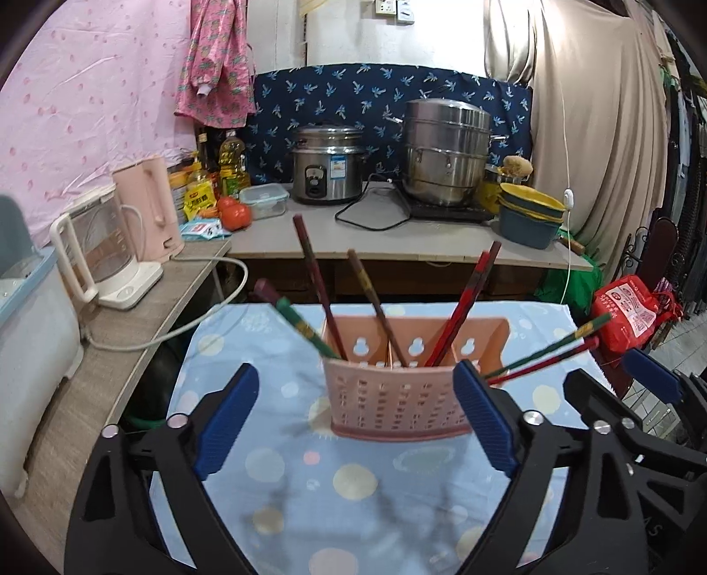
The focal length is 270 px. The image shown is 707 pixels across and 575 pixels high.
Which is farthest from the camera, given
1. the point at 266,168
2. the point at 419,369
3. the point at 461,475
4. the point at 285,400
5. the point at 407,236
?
the point at 266,168

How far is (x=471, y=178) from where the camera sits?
725 millimetres

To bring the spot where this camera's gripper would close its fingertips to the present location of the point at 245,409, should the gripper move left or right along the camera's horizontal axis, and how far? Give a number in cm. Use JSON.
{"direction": "left", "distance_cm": 4.1}

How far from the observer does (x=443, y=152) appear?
2.176ft

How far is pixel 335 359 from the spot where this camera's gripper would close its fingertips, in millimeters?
93

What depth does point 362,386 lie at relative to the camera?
231 millimetres

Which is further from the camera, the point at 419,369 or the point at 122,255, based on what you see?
the point at 122,255

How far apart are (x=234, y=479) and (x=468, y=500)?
0.267 m

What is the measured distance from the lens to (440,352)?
25.9cm

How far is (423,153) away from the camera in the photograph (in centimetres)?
69.4

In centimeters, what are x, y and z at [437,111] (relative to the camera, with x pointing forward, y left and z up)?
(60.9, -23.0, 48.3)

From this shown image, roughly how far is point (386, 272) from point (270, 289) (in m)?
0.611

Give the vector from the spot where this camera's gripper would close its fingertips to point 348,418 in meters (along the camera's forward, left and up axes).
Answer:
(0.144, 0.006, -0.109)

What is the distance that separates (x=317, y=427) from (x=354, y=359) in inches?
4.17

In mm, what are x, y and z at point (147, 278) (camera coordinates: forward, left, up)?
(418, 402, 17)

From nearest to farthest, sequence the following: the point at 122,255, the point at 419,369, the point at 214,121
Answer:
the point at 419,369 < the point at 122,255 < the point at 214,121

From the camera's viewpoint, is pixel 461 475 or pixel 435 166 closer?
pixel 461 475

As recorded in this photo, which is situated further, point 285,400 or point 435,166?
point 435,166

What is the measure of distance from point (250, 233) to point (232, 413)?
2.260 ft

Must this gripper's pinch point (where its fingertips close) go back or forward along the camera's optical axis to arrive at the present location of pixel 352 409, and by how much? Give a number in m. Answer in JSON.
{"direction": "forward", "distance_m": 0.130}

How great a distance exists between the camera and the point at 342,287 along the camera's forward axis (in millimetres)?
790

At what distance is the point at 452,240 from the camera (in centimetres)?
68.1

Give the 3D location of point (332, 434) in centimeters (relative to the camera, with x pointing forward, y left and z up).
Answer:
(29.7, 2.6, -17.9)

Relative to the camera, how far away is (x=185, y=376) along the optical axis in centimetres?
35.5

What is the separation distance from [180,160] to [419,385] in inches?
42.43

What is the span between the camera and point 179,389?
0.336m

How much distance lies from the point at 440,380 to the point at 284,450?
0.203 meters
